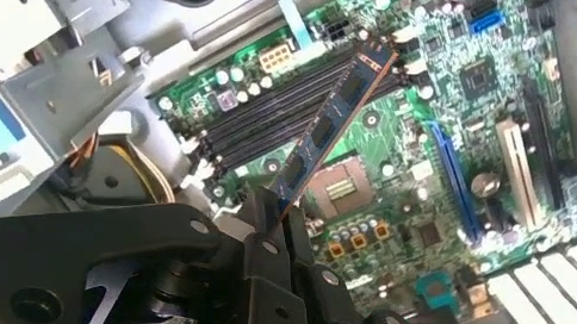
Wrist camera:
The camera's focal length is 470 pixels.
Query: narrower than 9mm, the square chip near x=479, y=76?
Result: nope
